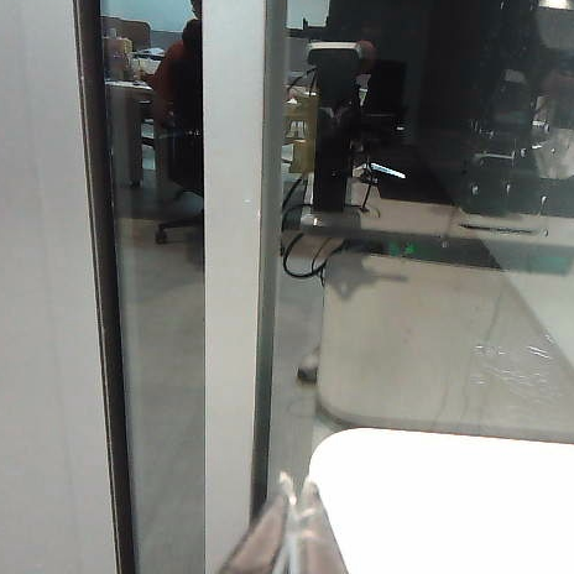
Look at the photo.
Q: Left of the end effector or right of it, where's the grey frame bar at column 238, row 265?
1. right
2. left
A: 2. left
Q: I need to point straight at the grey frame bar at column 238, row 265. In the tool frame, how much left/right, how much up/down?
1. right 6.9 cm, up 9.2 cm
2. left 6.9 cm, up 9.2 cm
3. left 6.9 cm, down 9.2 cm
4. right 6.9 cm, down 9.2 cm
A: 3. left 6.9 cm, down 9.2 cm
